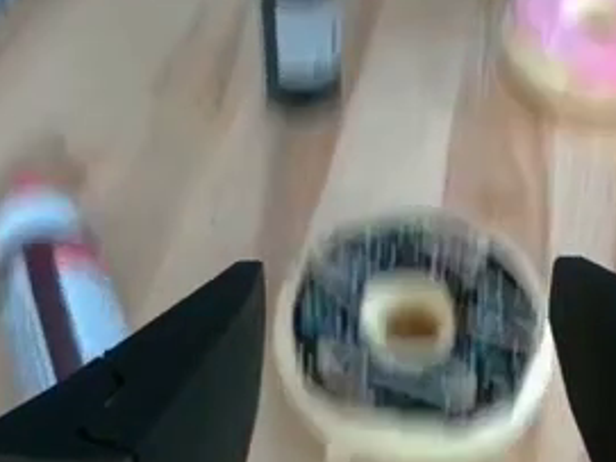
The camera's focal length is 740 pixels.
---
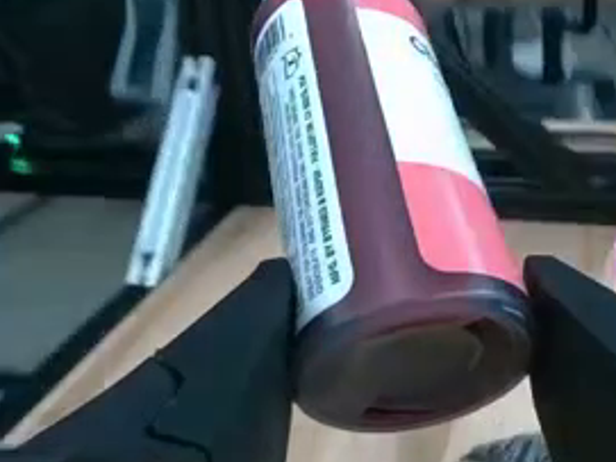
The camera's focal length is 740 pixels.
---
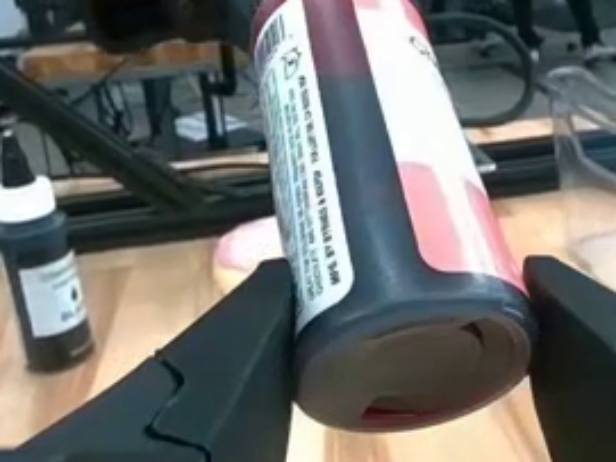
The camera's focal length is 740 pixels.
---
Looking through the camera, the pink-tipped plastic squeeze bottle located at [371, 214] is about 9.4 centimetres away.
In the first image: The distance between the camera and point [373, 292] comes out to 22.1 centimetres.
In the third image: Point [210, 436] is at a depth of 6.2 centimetres.
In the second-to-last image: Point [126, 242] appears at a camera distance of 50.3 centimetres.
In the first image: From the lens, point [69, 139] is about 30.8 centimetres away.
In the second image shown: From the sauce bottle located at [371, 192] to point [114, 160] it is 52.5 centimetres.
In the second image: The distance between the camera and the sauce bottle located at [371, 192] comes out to 9.4 centimetres.
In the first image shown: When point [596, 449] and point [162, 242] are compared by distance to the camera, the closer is point [596, 449].
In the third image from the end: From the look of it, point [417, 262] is 22.7 centimetres from the camera.
